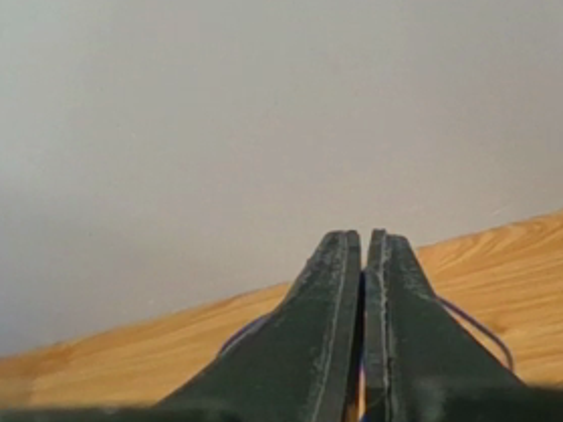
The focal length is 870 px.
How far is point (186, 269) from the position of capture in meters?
0.765

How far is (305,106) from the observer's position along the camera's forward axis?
0.596m

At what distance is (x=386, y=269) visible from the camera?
4.88 inches

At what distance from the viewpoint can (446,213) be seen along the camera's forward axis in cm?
68.2

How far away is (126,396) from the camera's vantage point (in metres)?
0.794

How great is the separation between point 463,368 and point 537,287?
58.6cm

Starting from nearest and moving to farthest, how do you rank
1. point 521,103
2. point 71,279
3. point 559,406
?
point 559,406 < point 521,103 < point 71,279

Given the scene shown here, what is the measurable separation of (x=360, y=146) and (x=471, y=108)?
3.39 inches

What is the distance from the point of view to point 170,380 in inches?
30.65

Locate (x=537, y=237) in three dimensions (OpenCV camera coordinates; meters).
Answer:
(0.202, 0.020, 0.668)

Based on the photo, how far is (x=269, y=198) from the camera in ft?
2.237

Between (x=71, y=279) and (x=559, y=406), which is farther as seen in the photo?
(x=71, y=279)

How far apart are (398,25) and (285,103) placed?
0.102 meters

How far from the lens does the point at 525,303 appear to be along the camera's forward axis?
2.106 ft

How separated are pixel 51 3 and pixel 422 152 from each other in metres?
0.273

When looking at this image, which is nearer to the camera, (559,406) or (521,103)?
(559,406)

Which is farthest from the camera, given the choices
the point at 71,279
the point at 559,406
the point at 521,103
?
the point at 71,279

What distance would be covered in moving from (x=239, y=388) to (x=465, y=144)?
55.3 centimetres

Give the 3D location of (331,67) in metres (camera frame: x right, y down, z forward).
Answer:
(0.035, -0.095, 0.567)

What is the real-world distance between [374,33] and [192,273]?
0.311 m

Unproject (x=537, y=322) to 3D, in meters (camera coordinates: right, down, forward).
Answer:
(0.189, 0.081, 0.628)

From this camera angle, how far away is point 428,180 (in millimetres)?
653
